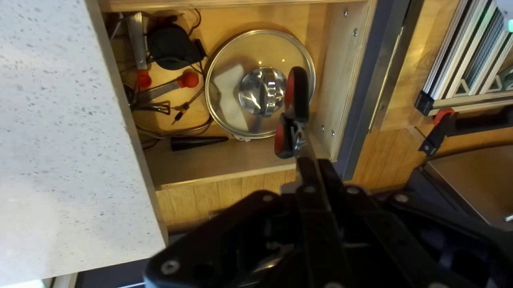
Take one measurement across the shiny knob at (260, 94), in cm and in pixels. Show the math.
Real size ≈ 7.6 cm
Opposite edges: (256, 115), (266, 67)
Apparent size = √((266 − 256)² + (115 − 67)²) = 49 px
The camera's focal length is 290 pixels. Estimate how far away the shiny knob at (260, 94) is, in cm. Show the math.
Depth = focal length × real size / apparent size = 290 × 7.6 / 49 = 45.0 cm
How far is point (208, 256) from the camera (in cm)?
8.9
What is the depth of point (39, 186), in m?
0.305
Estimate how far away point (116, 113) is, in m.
0.275
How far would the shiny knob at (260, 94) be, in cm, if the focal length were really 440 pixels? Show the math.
Depth = focal length × real size / apparent size = 440 × 7.6 / 49 = 68.2 cm
